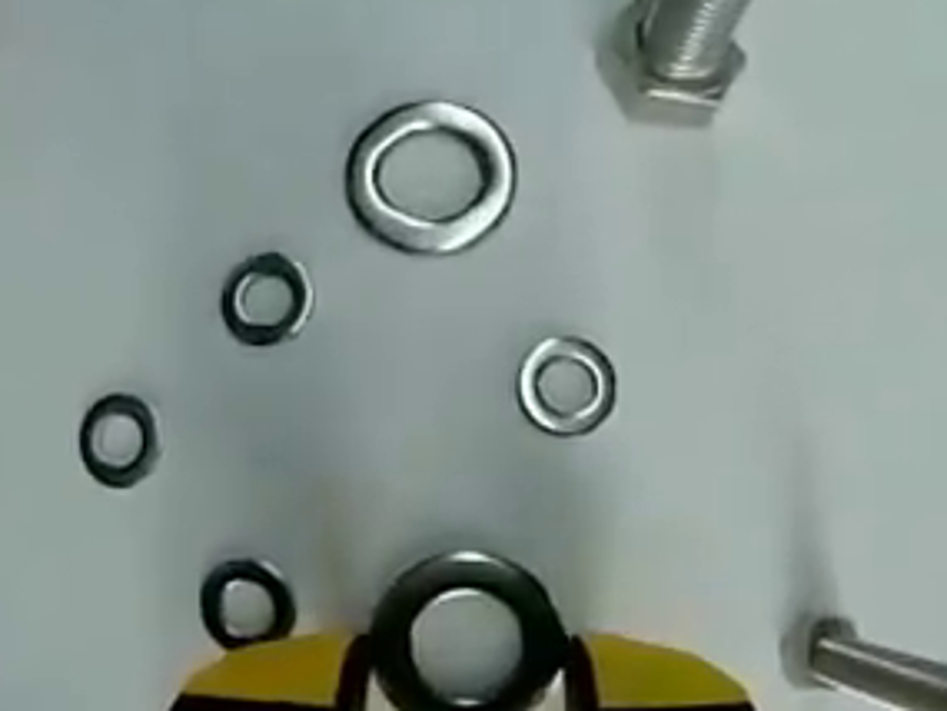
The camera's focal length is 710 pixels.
Input: Which way, left or right, would the large bolt at column 672, row 58 travel in the picture if someone kicked it straight away from the washer at column 400, row 230?
Output: right
Input: From the camera's perspective, is 'to the right of the washer at column 400, row 230' a wrong description of where the large bolt at column 672, row 58 is?
Output: no
